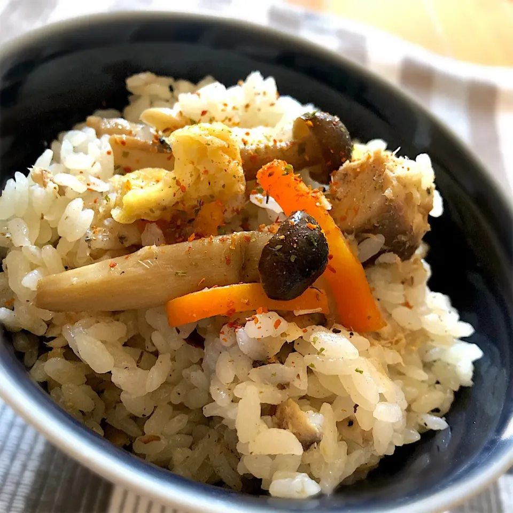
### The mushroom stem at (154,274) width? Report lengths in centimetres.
My estimate is 1.1 centimetres.

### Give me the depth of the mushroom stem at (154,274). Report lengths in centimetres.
The depth is 15.8 centimetres.

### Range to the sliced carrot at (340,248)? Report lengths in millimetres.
It's about 167 millimetres away.

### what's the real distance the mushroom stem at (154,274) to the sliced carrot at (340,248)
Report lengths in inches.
Around 1.5 inches, point to point.

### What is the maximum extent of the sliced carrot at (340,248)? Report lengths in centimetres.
Around 4.0 centimetres long.

